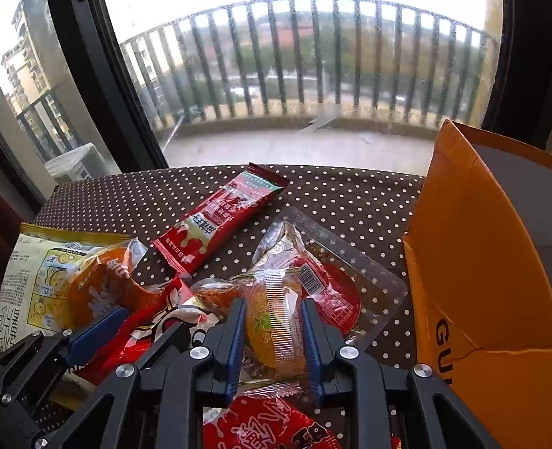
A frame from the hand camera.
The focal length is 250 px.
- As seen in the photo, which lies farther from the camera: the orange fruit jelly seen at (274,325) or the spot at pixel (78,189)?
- The spot at pixel (78,189)
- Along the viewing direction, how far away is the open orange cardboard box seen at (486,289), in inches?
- 3 in
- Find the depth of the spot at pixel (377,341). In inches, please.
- 6 in
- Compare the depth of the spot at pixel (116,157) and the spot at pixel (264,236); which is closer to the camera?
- The spot at pixel (264,236)
